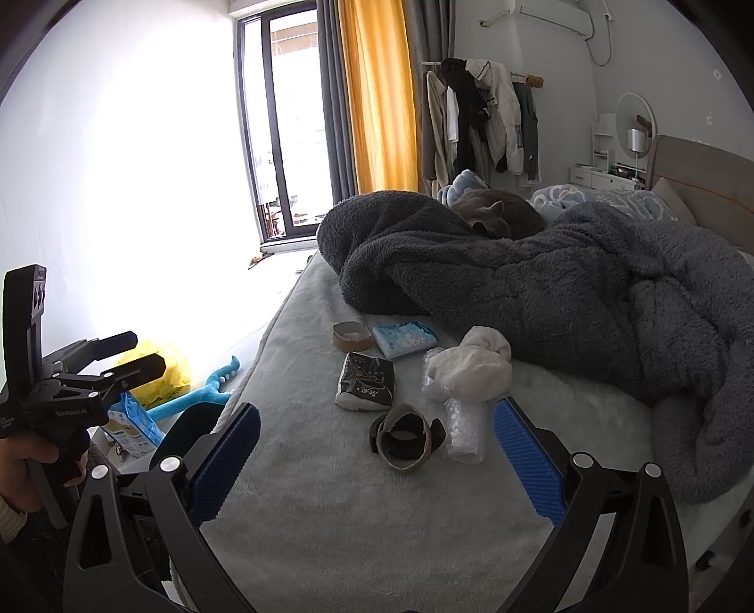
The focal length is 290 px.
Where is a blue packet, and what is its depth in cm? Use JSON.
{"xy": [404, 339], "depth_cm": 36.0}
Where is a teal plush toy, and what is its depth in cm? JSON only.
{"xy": [210, 392], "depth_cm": 87.0}
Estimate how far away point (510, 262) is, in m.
0.391
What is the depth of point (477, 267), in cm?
38.9
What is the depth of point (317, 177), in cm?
221.9
